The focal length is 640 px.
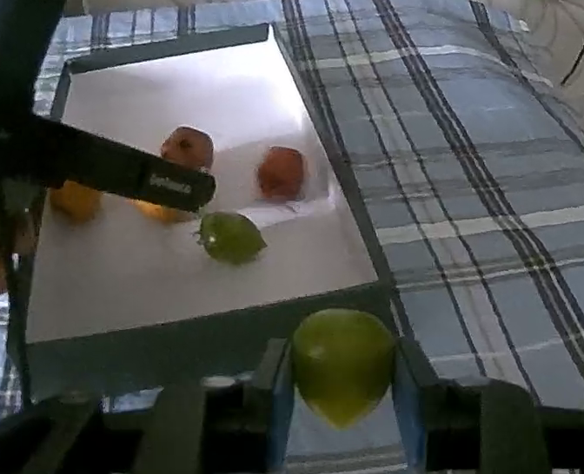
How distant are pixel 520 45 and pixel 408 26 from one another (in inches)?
4.87

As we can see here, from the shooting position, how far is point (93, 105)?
1.575 ft

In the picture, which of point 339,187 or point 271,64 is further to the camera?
point 271,64

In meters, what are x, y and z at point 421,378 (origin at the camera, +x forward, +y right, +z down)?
(0.110, 0.022, 0.025)

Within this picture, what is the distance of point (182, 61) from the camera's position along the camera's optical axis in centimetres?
50.2

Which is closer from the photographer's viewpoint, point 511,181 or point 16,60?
point 16,60

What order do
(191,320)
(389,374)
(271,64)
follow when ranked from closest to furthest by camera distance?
(389,374) < (191,320) < (271,64)

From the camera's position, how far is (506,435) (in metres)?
0.081

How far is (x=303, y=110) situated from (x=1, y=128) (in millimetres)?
243

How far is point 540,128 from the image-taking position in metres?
0.440

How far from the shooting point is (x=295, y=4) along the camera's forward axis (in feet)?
1.981

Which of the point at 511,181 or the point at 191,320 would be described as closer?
the point at 191,320

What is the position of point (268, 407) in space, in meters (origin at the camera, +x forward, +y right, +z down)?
(0.102, -0.004, 0.028)

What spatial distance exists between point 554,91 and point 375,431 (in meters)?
0.399

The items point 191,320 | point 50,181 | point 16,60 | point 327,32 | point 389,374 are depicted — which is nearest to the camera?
point 389,374

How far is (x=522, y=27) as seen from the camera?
608mm

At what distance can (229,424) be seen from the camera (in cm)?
9.6

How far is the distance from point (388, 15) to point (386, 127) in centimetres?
18.0

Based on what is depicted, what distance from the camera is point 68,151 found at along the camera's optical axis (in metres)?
0.234

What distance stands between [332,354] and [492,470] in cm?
7.1

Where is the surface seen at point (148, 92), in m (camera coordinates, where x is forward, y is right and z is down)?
(0.495, -0.115, -0.113)

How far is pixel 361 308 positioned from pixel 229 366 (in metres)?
0.065

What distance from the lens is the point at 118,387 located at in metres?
0.285
